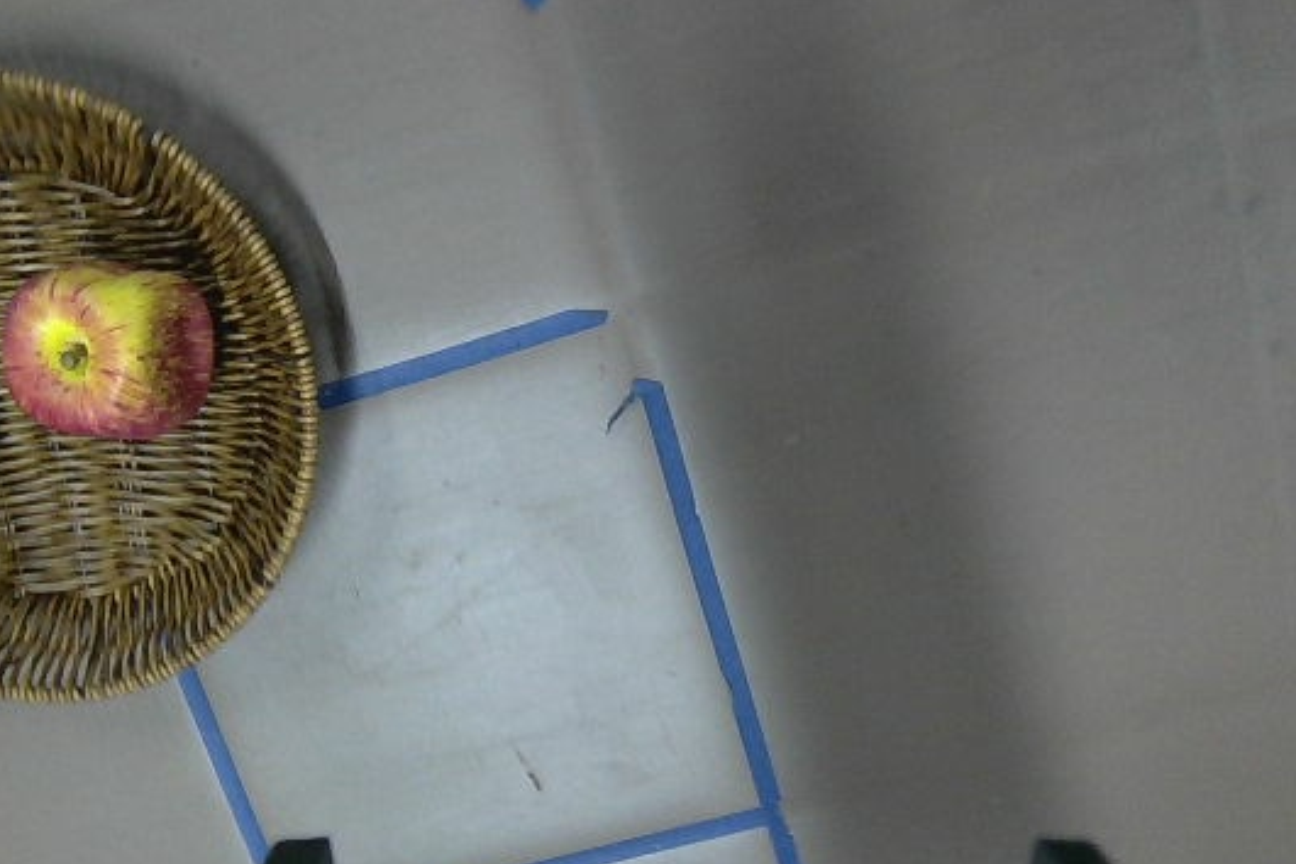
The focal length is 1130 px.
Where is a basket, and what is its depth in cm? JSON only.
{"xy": [96, 565], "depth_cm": 49.3}
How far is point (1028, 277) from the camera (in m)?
0.45
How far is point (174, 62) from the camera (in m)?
0.44
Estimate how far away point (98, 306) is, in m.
0.40
